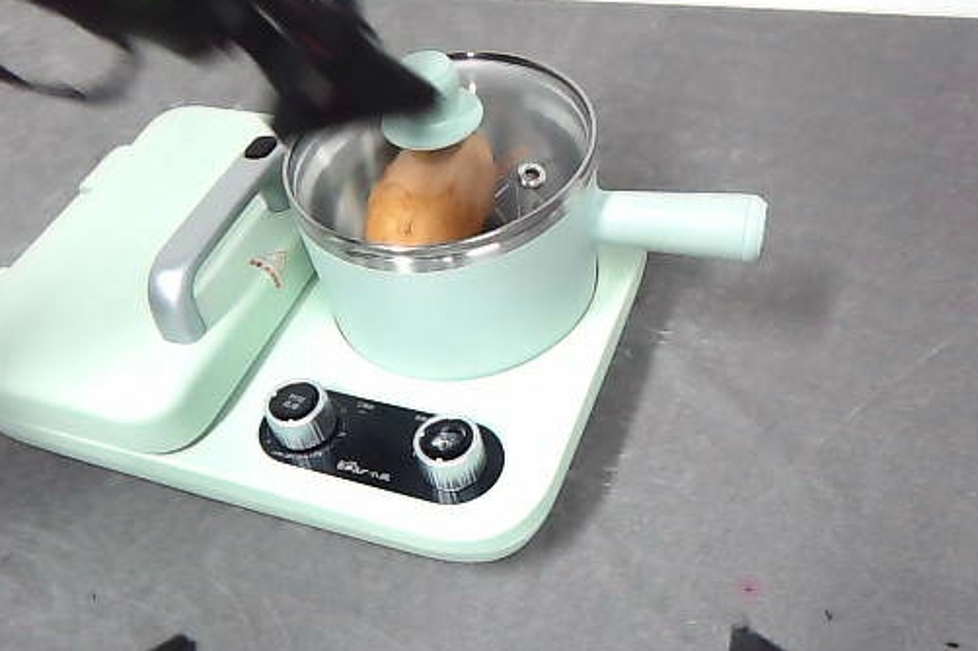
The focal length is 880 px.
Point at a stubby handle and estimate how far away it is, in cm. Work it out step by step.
Location: (682, 223)
Edge pixels: (596, 223), (766, 227)
Size in the image = √((766 − 596)² + (227 − 223)²) = 170 px
True size ≈ 8.0 cm
Distance = focal length × true size ÷ size in the image = 880 × 8.0 ÷ 170 = 41.4 cm
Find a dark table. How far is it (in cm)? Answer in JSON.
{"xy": [875, 472], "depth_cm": 45.7}
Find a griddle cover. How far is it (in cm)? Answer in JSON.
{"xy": [108, 308], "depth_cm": 48.6}
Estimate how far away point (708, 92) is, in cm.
67.4
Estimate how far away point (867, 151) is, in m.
0.606
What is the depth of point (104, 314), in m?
0.483
